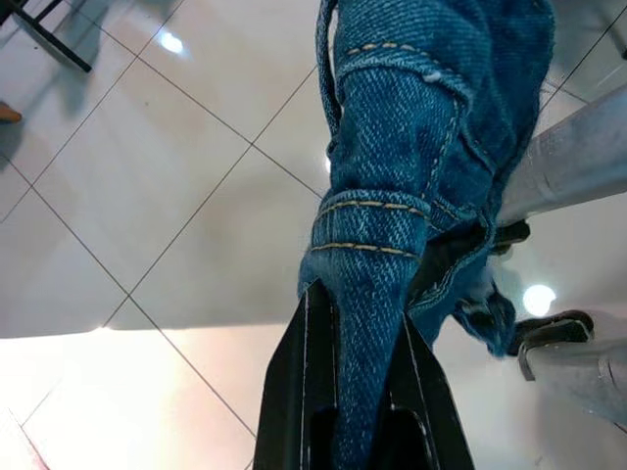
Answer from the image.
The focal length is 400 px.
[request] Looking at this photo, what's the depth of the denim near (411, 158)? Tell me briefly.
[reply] About 7.9 cm from the camera.
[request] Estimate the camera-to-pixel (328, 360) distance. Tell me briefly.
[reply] Around 7.3 cm.
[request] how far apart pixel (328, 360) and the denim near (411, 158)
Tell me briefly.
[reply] About 4.2 cm.
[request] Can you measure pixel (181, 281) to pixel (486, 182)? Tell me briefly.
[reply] The distance is about 104.8 cm.
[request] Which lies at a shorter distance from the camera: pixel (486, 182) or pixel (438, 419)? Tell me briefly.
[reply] Pixel (438, 419), by the look of it.
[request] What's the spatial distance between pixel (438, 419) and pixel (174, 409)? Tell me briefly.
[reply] It comes to 109.4 cm.
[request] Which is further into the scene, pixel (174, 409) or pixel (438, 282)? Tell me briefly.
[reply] Pixel (174, 409), by depth.
